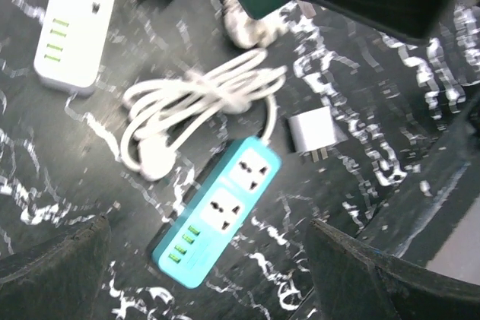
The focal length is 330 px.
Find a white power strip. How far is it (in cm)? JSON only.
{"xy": [77, 18], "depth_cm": 27.6}
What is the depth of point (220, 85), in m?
0.30
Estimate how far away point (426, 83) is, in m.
0.45
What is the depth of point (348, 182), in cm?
41.0
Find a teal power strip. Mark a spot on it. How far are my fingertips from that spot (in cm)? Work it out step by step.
Where the fingertips would meet: at (206, 224), depth ≈ 14.9 cm
Teal power strip: at (187, 252), depth ≈ 31.1 cm
Ahead = object depth - fingertip depth = 31.1 - 14.9 = 16.2 cm
Right of the fingertips ≈ -2.0 cm
Down from the fingertips ≈ 4.6 cm
Total distance = √(ahead² + right² + down²) = √(16.2² + (-2.0)² + 4.6²) = 17.0 cm
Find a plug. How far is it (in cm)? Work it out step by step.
Location: (313, 123)
Opposite edges: (294, 141), (334, 130)
Size in pixels = √((334 - 294)² + (141 - 130)²) = 41 px
Real size ≈ 4.6 cm
Depth = focal length · real size / size in pixels = 330 · 4.6 / 41 = 37.0 cm
